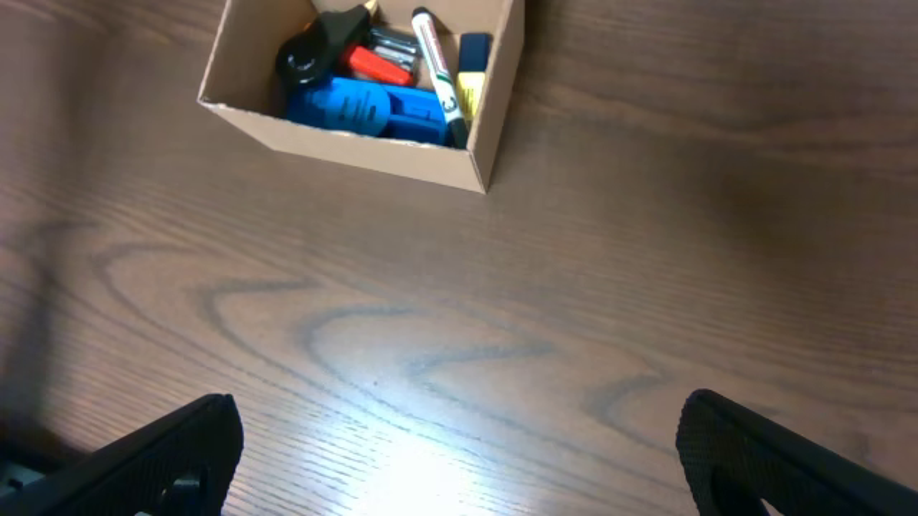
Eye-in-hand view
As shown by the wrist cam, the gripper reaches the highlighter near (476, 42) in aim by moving up.
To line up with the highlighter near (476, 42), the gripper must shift right.
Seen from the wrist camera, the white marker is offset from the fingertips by 23 mm to the left.
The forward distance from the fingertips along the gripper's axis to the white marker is 323 mm.
